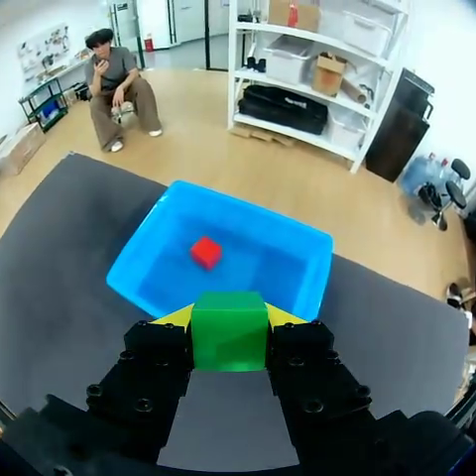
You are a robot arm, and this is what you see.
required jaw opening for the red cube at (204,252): 38 millimetres.
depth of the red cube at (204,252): 271 millimetres.
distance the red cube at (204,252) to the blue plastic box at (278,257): 107 millimetres.
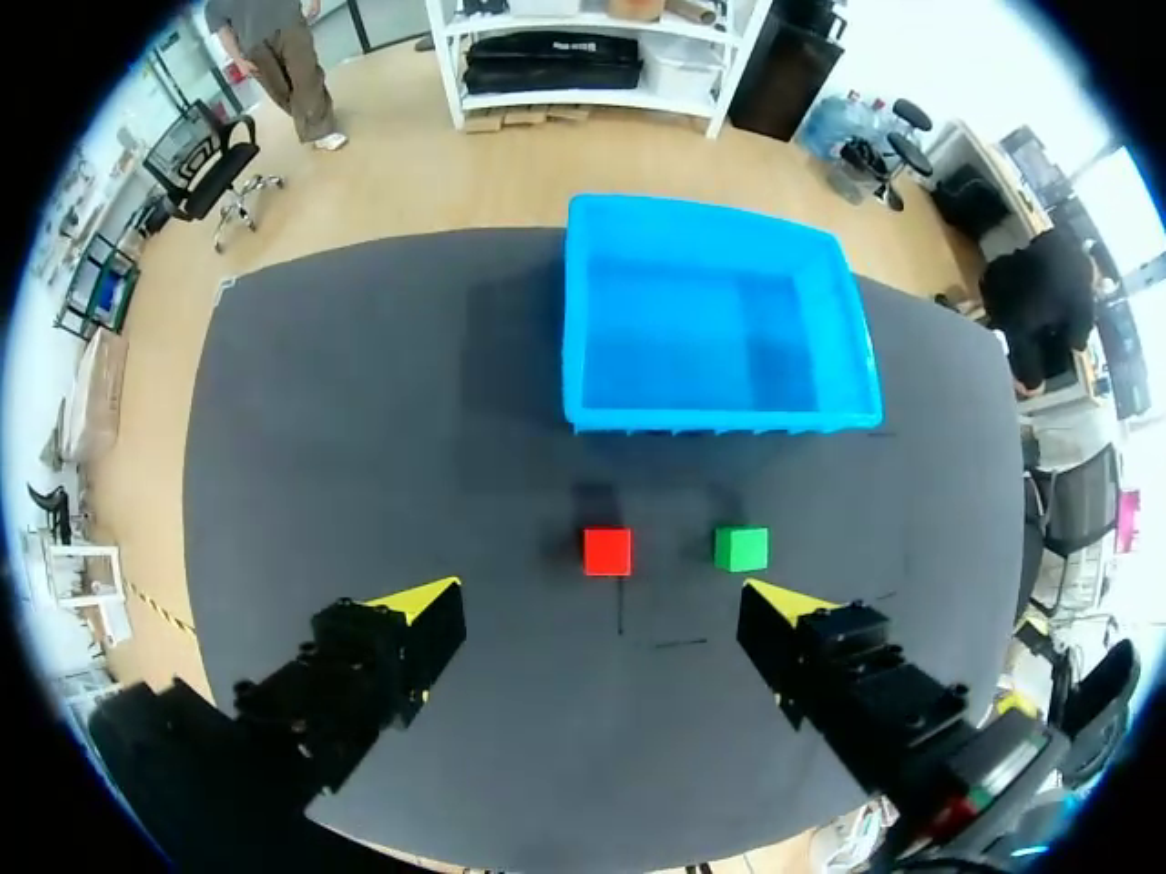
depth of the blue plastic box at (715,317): 297 millimetres.
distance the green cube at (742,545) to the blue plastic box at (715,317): 182 millimetres.
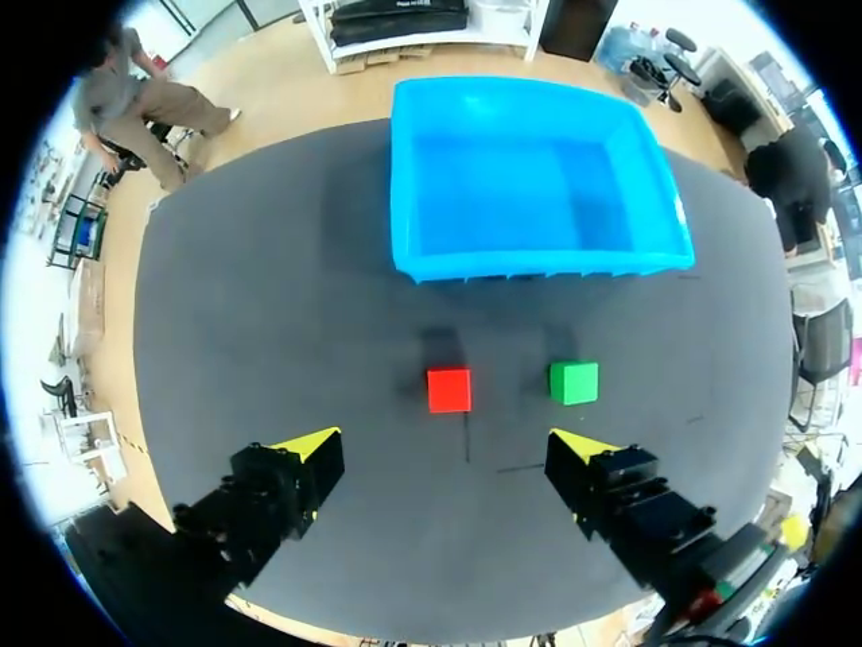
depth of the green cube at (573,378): 192 millimetres.
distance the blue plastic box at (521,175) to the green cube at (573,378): 180 millimetres.
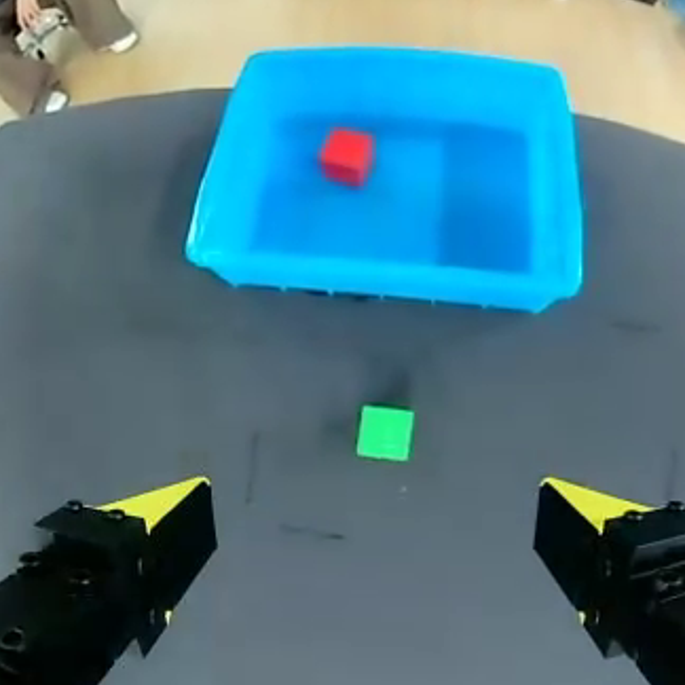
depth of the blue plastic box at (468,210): 313 millimetres.
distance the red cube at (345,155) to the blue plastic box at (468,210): 96 millimetres.
